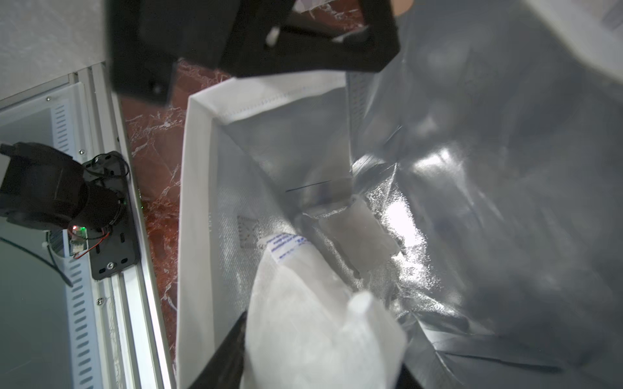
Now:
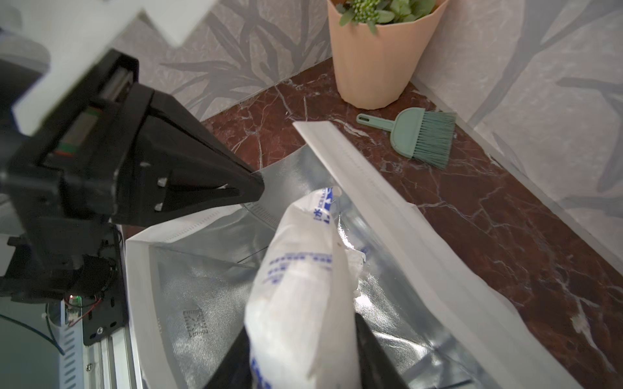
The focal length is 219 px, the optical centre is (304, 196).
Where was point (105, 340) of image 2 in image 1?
[116, 276]
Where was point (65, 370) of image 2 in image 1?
[74, 301]
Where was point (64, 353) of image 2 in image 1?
[71, 285]
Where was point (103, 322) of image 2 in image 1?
[113, 257]
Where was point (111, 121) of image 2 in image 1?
moved
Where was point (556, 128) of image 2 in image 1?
out of view
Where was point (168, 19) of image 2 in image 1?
moved
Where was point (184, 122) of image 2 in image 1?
moved
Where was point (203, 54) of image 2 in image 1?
out of view
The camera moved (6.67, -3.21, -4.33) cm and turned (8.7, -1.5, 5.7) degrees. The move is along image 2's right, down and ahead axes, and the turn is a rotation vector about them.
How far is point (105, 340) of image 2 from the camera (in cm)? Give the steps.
In image 1: (116, 276)
Lens distortion: small, but non-square pixels can throw off triangulation
Estimated depth: about 36.7 cm
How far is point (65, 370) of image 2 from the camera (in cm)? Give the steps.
In image 1: (74, 301)
Lens distortion: small, but non-square pixels can throw off triangulation
Estimated depth: about 35.5 cm
